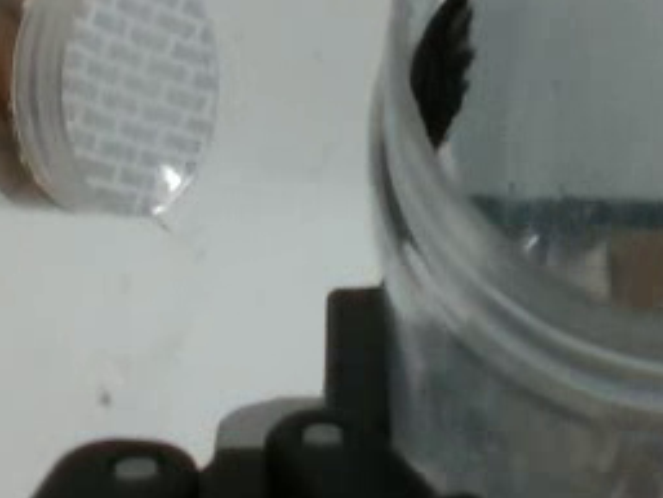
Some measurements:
Q1. I need to know which is nearer the camera, the surface at [39, 292] or the surface at [228, 130]. Answer in a sentence.
A1. Of the surface at [39, 292] and the surface at [228, 130], the lower depth value goes to the surface at [39, 292].

Q2. Estimate the distance between the camera and the surface at [228, 181]. Measure in inches. Roughly is fine. Tell me briefly.
A2. The surface at [228, 181] is at a depth of 25 in.

Q3. What's the 3D distance the surface at [228, 181] to the surface at [205, 491] (inches)? Roughly is fine. Answer in a sentence.
A3. The straight-line distance between the surface at [228, 181] and the surface at [205, 491] is 19 in.

Q4. Find the distance between the surface at [341, 42] and the camera. Measure in inches. Roughly is fine. Answer in a sentence.
A4. Looking through the camera, the surface at [341, 42] is about 28 in away.

Q5. Camera-to-surface at [205, 491] range (inches)? Roughly is fine. Answer in a sentence.
A5. The range from the camera to the surface at [205, 491] is 6 in.

